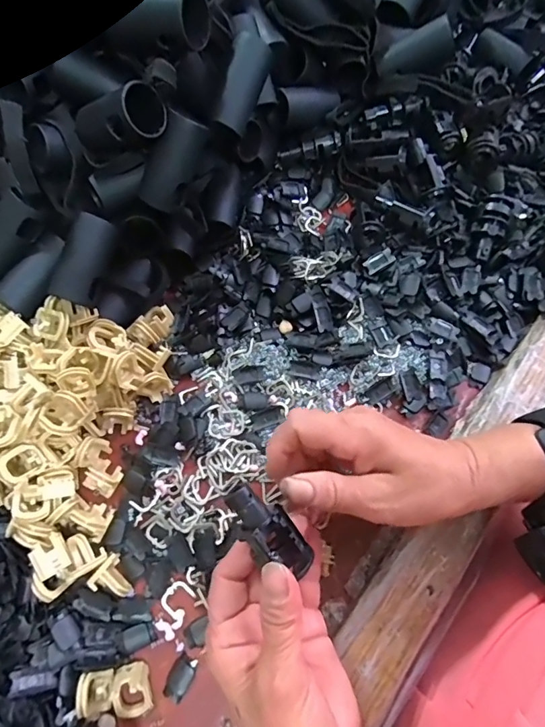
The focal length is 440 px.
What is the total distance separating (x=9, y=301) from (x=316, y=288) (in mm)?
220

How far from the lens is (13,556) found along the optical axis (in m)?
0.274

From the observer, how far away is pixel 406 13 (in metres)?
0.375

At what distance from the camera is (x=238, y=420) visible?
0.325 meters

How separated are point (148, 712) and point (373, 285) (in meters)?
0.326

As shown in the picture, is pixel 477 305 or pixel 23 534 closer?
pixel 23 534

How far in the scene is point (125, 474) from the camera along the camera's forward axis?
311mm

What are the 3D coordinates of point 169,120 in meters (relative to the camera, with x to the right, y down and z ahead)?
(-0.065, -0.152, 0.278)

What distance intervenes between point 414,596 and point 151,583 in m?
0.168

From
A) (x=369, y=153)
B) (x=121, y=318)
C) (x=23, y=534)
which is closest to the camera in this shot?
(x=23, y=534)

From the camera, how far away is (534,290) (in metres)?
0.354

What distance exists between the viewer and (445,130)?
38.5cm

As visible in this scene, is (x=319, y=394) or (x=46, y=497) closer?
(x=46, y=497)

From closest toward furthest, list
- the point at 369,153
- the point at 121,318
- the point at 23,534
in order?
the point at 23,534 → the point at 121,318 → the point at 369,153

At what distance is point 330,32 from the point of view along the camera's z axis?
35.7 centimetres

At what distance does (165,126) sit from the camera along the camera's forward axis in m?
0.279

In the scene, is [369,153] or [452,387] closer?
[452,387]

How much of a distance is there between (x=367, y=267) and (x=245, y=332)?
113 millimetres

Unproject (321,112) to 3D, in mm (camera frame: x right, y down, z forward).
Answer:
(42, -213, 376)

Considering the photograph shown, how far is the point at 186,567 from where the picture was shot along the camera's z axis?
28.9cm

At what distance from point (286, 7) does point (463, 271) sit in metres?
0.246

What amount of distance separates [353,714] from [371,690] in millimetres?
38

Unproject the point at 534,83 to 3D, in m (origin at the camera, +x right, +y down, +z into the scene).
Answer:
(0.260, -0.278, 0.438)
